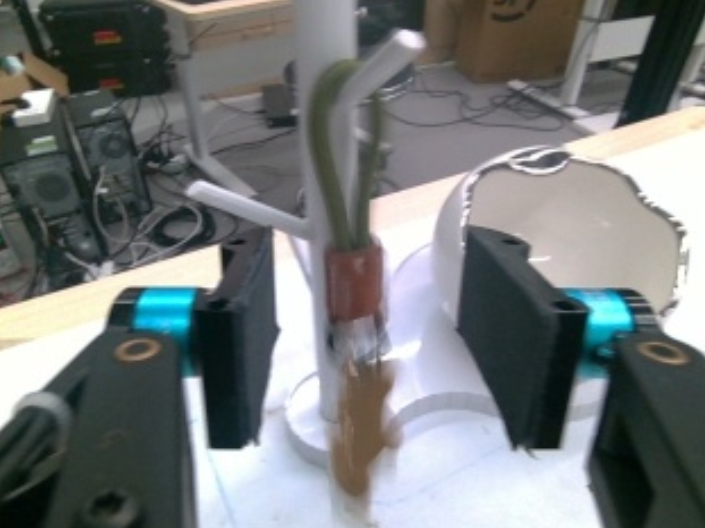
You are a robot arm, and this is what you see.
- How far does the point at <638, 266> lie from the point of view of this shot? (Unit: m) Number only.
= 0.300
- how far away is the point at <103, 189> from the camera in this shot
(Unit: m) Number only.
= 1.366
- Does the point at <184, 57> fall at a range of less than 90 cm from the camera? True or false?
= False.
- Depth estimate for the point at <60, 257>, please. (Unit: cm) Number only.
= 131.8
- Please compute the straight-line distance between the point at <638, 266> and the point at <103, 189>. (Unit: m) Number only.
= 1.401
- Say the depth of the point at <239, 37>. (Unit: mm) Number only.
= 1666
